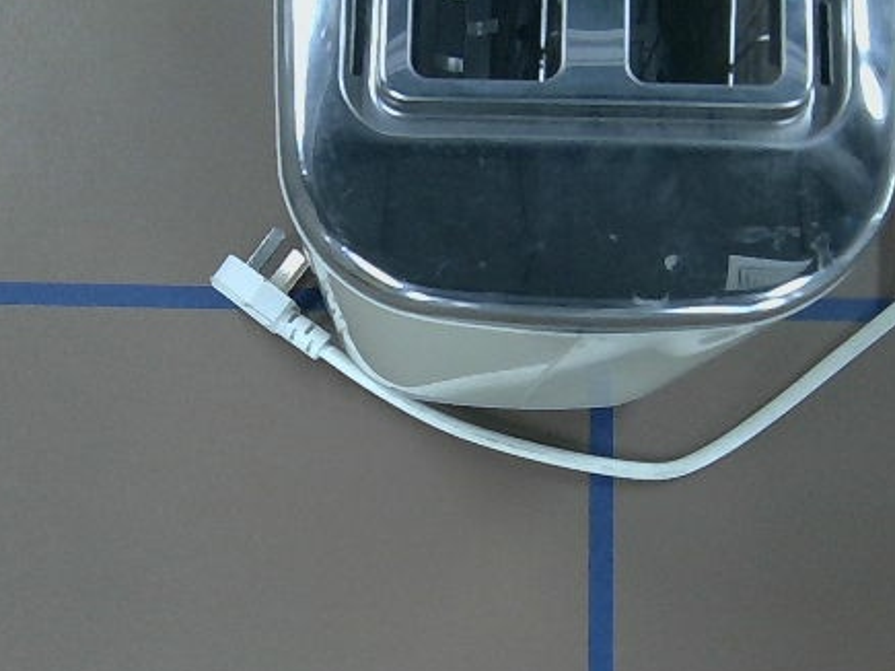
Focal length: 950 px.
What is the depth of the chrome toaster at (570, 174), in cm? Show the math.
Actual size ≈ 14.4 cm
Edges: (280, 174), (893, 174)
Apparent size = 893 - 280 = 613 px
Depth = focal length × actual size / apparent size = 950 × 14.4 / 613 = 22.3 cm
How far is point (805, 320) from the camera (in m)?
0.40
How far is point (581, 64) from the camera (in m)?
0.22
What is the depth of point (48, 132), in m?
0.42
